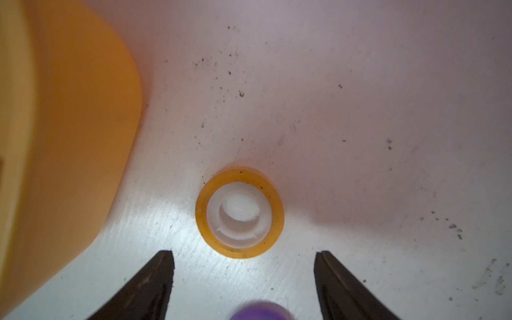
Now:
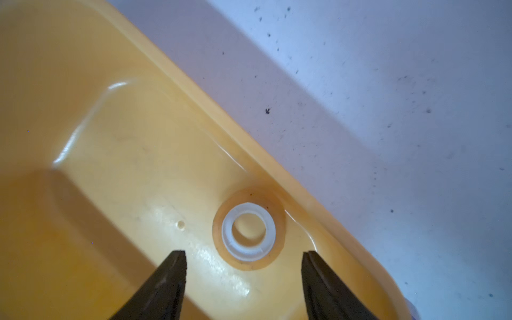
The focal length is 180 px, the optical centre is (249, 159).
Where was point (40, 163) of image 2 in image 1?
out of view
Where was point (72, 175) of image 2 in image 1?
out of view
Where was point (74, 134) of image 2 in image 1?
out of view
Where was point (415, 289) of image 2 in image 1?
[273, 287]
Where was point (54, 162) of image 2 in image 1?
out of view
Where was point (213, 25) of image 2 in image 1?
out of view
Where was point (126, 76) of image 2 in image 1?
out of view
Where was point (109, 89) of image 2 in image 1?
out of view
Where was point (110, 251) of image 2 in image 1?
out of view
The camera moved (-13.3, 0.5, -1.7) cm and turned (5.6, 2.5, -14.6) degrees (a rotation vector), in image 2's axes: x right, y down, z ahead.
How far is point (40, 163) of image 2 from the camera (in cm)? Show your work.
Same point in image 1: out of view, so can't triangulate
Estimated depth ≈ 13.8 cm
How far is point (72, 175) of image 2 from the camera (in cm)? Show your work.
Same point in image 1: out of view, so can't triangulate
Estimated depth ≈ 13.8 cm
